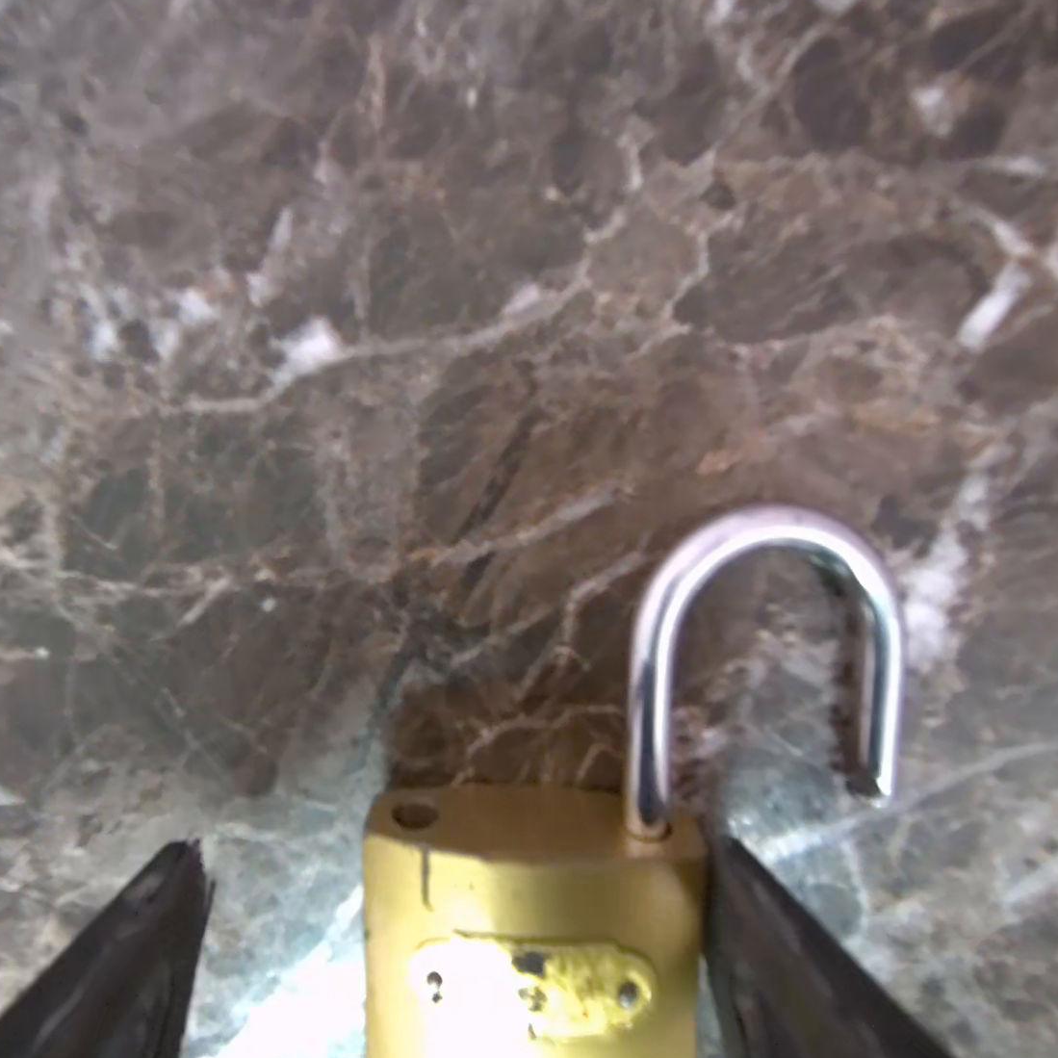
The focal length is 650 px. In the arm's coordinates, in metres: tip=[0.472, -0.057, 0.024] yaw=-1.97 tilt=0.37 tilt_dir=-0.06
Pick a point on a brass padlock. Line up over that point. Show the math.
Brass padlock: pixel (526, 928)
Where the gripper would land: (438, 878)
Error right in the picture ≈ 0.012 m
Error up in the picture ≈ 0.002 m
Picture right, in the arm's axes = (cos(yaw), sin(yaw)) = (cos(-1.97), sin(-1.97)) = (-0.389, -0.921)
Picture up, in the arm's axes = (-sin(yaw), cos(yaw)) = (0.921, -0.389)
Move = error right · picture right + error up · picture up = 0.012 · (-0.389, -0.921) + 0.002 · (0.921, -0.389) = (-0.003, -0.012) m
Target = tip + move = (0.472, -0.057) + (-0.003, -0.012) = (0.469, -0.069) m
Distance to move = √((-0.003)² + (-0.012)²) = 0.012 m
Lined up to begin with (within 0.02 m)? 0.012 < 0.02, so yes
